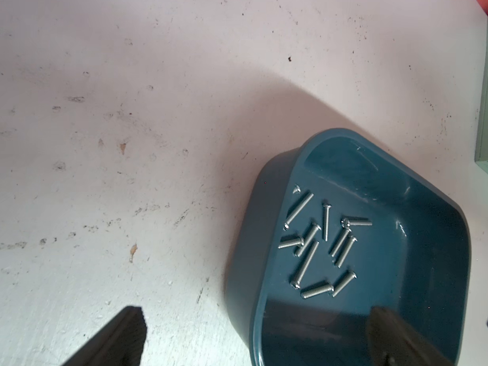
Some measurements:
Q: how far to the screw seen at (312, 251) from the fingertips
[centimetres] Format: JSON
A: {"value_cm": 15.8}
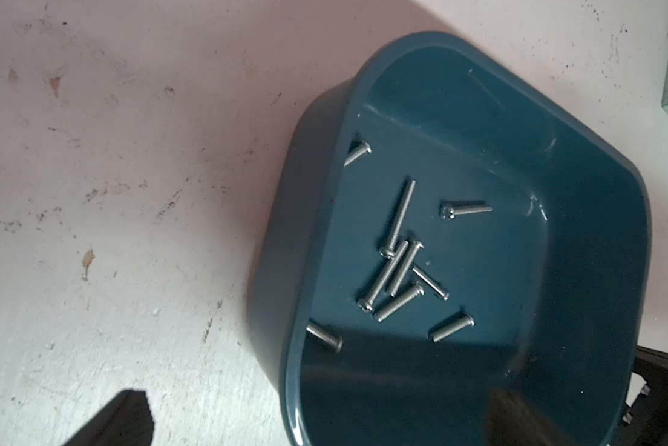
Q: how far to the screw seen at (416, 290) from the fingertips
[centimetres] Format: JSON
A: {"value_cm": 15.0}
